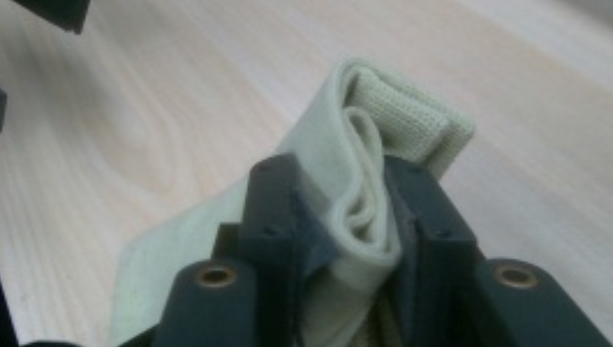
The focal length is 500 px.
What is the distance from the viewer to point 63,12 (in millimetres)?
187

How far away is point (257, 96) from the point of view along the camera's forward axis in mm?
189

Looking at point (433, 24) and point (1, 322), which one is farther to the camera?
point (1, 322)

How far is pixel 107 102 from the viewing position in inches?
8.02

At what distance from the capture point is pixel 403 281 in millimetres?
77

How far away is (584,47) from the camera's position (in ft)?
0.555

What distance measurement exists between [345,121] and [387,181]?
0.044ft

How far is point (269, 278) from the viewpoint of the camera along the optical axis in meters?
0.070

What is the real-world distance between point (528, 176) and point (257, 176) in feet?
0.311

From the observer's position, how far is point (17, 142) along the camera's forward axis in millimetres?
203

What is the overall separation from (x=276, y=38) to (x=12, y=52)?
13.4 cm

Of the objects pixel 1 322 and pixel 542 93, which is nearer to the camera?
pixel 542 93

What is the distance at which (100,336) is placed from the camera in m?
0.151

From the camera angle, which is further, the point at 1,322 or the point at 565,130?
the point at 1,322

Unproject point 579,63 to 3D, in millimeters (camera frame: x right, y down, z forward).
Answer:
(89, -36, 166)

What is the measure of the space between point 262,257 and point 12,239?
146 millimetres

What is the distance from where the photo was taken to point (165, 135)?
0.616 feet

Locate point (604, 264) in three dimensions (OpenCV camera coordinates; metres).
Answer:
(0.077, 0.024, 0.132)

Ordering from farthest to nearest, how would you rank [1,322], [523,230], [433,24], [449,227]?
1. [1,322]
2. [433,24]
3. [523,230]
4. [449,227]

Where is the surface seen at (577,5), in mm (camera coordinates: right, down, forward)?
(96, -59, 179)

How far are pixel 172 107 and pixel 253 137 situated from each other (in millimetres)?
39

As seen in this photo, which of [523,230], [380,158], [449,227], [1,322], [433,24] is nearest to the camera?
[449,227]
